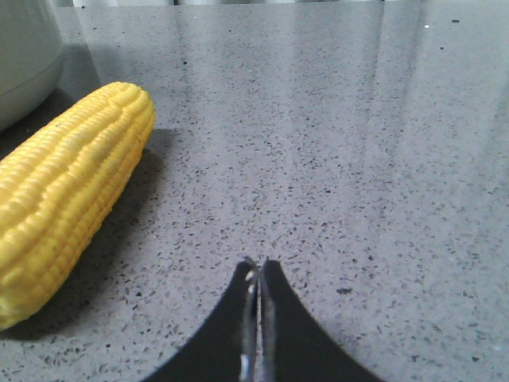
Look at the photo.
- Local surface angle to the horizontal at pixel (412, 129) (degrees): 0
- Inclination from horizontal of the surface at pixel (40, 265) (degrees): 77
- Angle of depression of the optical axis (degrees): 38
